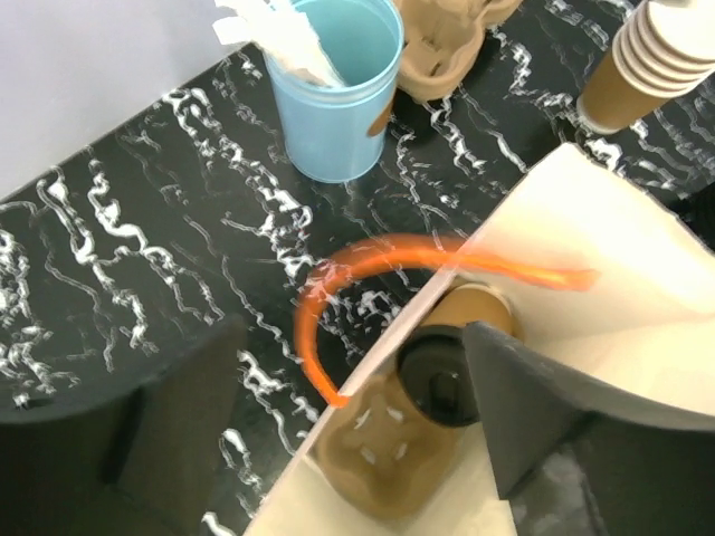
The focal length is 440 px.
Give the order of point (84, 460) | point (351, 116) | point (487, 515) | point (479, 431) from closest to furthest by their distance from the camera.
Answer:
point (84, 460)
point (487, 515)
point (351, 116)
point (479, 431)

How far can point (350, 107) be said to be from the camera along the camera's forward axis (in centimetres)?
33.6

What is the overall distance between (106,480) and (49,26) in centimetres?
40.6

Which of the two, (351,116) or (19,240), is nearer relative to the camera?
(351,116)

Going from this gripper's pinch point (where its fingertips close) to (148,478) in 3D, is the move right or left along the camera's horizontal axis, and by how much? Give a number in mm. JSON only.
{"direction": "left", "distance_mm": 39}

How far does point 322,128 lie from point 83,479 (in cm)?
33.8

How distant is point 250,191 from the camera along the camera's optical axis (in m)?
0.457

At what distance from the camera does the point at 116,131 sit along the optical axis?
0.465m

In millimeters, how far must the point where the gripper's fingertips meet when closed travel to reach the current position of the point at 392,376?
284

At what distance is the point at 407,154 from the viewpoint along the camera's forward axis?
1.555 ft

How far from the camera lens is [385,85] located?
33.5 cm

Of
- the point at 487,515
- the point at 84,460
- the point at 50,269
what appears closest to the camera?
the point at 84,460

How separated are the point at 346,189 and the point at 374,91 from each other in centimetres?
14.4

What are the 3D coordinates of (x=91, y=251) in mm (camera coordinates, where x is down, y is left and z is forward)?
(-20, 270, 436)

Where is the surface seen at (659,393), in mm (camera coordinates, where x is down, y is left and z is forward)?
(59, -146, 209)

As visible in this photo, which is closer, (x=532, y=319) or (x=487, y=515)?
(x=487, y=515)

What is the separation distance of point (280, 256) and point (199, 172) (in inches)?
5.02

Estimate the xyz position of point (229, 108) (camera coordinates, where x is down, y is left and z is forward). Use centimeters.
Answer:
(-18.0, 14.2, 47.7)

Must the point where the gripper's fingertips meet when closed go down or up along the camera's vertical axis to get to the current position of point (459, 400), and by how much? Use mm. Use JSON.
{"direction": "down", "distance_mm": 75}

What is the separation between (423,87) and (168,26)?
0.826 feet

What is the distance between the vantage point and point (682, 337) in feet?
0.708

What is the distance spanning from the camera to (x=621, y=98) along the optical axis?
426mm

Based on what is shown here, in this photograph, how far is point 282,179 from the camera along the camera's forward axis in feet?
1.514

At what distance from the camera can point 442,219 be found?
18.10 inches

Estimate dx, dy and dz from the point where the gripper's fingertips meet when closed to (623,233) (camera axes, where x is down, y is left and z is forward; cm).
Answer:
(-3.7, -12.2, 4.7)
